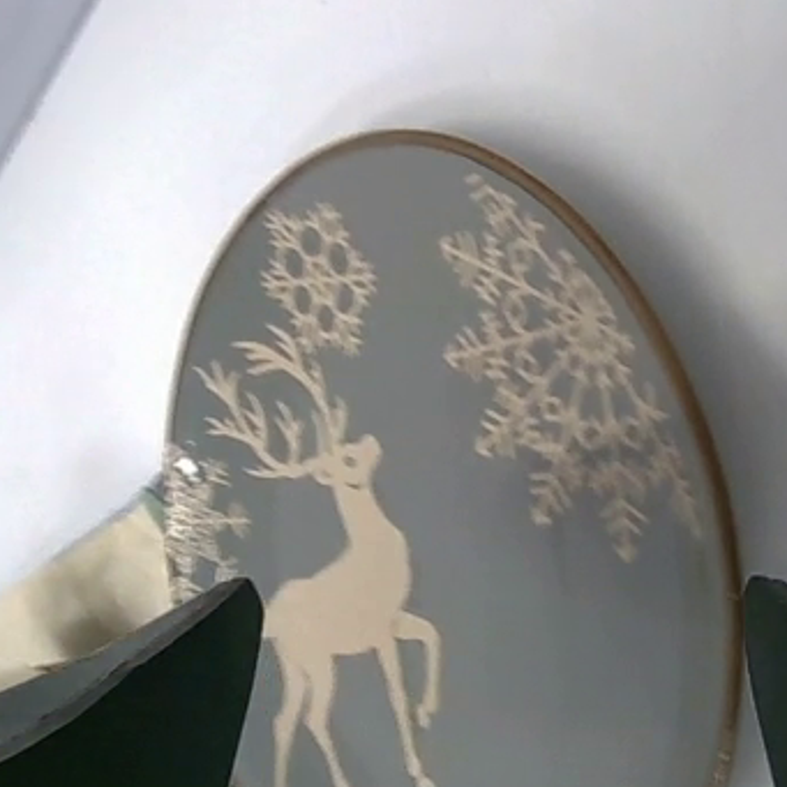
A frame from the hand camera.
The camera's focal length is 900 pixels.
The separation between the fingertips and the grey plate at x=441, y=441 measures 0.08 m.
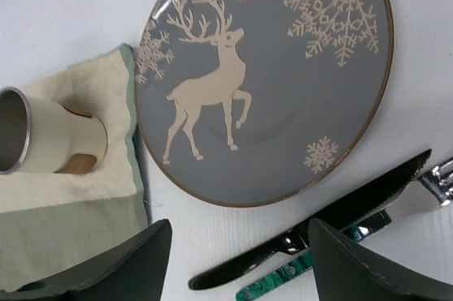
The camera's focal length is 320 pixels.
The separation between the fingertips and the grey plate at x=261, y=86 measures 0.14 m.
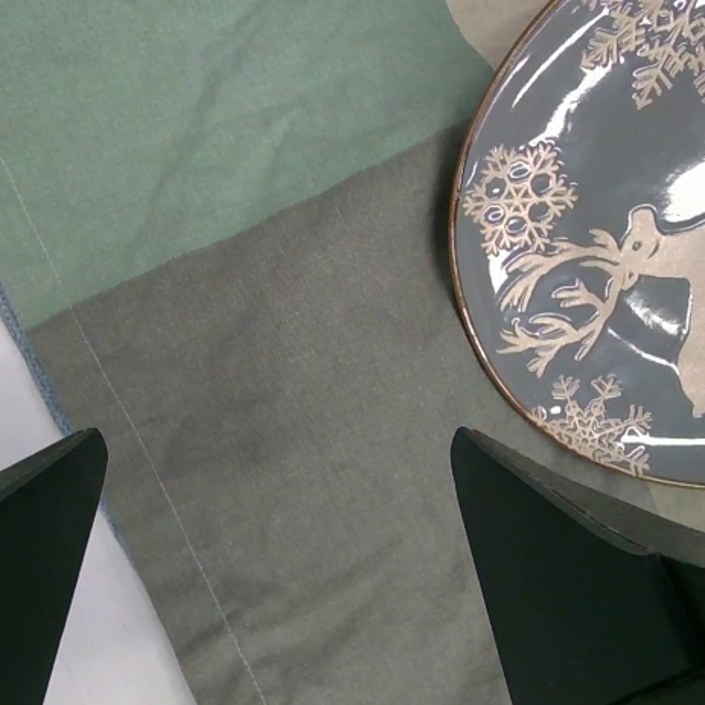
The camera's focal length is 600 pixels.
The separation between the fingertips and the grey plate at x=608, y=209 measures 0.19 m.
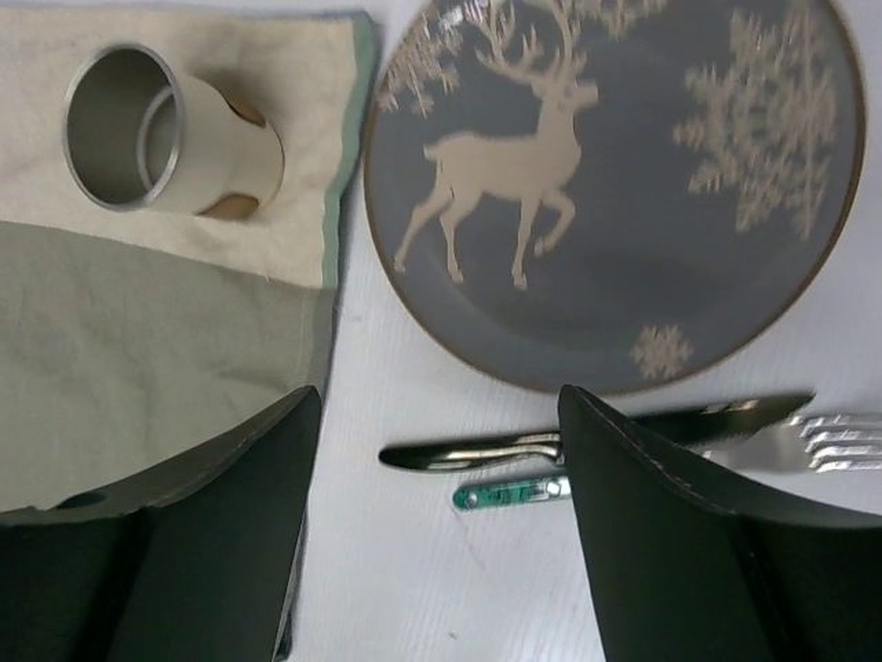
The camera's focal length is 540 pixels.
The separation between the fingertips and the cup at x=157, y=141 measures 0.26 m.
